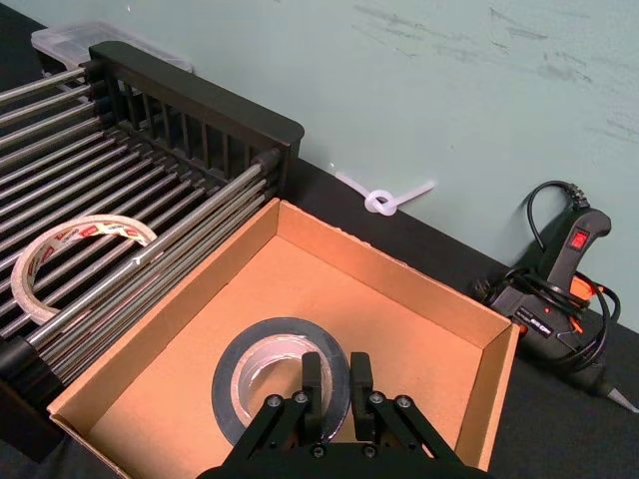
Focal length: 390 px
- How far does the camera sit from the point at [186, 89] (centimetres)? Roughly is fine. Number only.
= 31
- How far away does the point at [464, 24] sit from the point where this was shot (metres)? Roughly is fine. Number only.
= 0.26
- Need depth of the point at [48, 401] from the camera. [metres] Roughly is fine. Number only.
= 0.19
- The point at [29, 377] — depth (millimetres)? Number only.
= 175
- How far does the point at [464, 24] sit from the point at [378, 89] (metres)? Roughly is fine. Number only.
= 0.08
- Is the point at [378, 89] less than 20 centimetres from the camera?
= no
